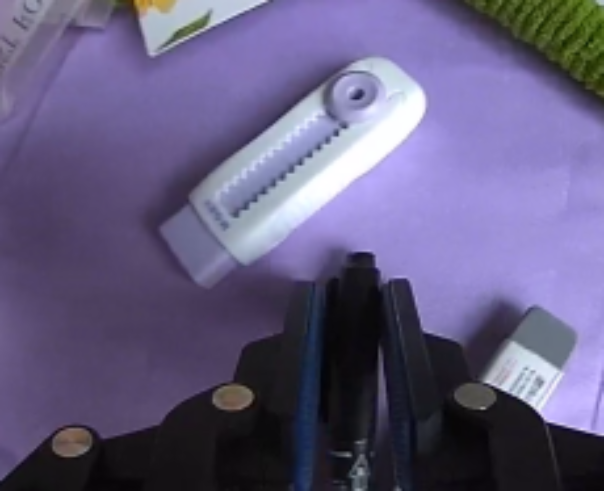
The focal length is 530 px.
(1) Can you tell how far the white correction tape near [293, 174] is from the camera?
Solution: 13.0 centimetres
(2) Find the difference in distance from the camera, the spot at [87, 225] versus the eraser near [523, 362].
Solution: 4.3 centimetres
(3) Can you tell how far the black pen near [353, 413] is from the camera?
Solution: 11.2 centimetres
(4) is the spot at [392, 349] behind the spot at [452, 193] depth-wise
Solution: no
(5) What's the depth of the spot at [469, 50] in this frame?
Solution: 14.5 centimetres
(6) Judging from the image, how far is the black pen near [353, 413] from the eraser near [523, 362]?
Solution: 3.9 centimetres
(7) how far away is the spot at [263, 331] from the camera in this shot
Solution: 13.4 centimetres
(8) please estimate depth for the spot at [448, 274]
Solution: 12.9 centimetres
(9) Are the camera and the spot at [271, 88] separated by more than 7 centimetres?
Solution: yes
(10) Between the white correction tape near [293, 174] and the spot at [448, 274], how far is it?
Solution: 4.6 centimetres
